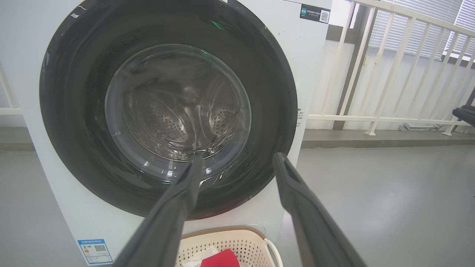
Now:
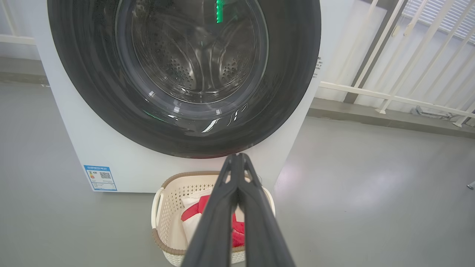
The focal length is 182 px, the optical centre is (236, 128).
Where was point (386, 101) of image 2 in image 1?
[373, 123]
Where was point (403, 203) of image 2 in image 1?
[414, 230]
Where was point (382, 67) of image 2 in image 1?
[361, 93]
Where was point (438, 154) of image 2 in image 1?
[436, 168]
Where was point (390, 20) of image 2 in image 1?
[359, 53]
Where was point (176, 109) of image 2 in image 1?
[170, 173]
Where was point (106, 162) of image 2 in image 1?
[100, 234]
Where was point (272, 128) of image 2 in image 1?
[266, 179]
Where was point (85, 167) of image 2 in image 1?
[79, 241]
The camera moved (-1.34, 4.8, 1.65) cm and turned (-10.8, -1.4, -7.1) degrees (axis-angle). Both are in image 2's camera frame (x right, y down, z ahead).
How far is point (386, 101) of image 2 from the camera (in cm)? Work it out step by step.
Match in image 1: (373, 123)
Lens distortion: small
With the camera's turn undone = (373, 123) rotated by (10.8, 1.4, 7.1) degrees = (384, 106)
Parallax in y = 106 - 101 = 5 px, too small to triangulate
Estimated depth ≈ 157.0 cm
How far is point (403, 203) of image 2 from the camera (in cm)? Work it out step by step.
Match in image 1: (414, 230)
Lens distortion: too large to triangulate
Estimated depth ≈ 76.4 cm
